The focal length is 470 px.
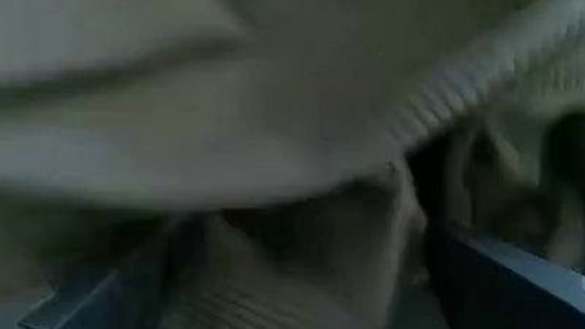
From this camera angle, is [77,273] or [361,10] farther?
[361,10]

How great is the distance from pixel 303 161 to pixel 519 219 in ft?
0.19

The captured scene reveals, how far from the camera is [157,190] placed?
0.294ft

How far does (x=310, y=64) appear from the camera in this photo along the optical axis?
107 millimetres

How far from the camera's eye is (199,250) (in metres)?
0.10

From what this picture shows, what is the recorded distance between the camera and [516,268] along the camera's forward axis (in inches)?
3.16

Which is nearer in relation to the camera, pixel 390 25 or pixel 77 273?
pixel 77 273

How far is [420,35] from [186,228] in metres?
0.07

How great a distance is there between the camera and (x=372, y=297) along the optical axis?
101 millimetres

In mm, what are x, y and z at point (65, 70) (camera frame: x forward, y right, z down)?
(99, -50, -21)

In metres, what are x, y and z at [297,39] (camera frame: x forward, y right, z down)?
(0.108, 0.001, -0.029)

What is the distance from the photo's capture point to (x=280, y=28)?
10.9cm

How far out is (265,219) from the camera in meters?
0.11

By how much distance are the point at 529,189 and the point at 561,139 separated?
0.01 m

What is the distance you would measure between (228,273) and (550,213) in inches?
3.06

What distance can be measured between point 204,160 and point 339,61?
0.04 m

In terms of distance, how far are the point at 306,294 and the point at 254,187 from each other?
2.9 centimetres

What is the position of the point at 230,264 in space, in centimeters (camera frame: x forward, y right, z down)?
(10.4, -1.4, 2.2)

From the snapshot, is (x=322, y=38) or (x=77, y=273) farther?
(x=322, y=38)

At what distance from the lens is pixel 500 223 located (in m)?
0.12

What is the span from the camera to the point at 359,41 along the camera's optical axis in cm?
10.9
